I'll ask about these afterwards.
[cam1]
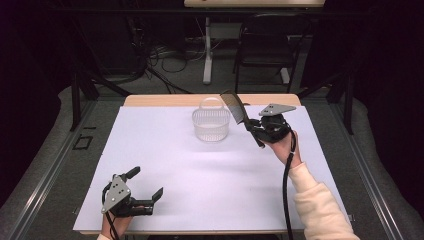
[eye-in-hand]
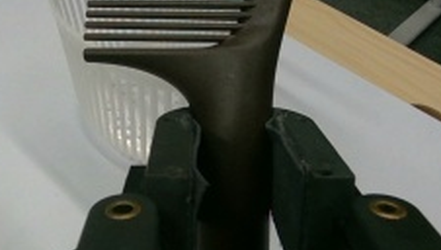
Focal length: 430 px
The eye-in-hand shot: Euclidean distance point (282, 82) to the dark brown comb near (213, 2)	0.265 metres
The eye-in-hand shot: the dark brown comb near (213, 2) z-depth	0.080 metres
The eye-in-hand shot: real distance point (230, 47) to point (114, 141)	0.207 metres
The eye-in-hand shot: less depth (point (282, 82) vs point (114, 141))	point (114, 141)
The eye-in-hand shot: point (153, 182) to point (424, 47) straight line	1.530 metres
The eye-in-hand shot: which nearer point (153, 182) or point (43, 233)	point (153, 182)
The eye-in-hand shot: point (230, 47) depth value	0.079 metres
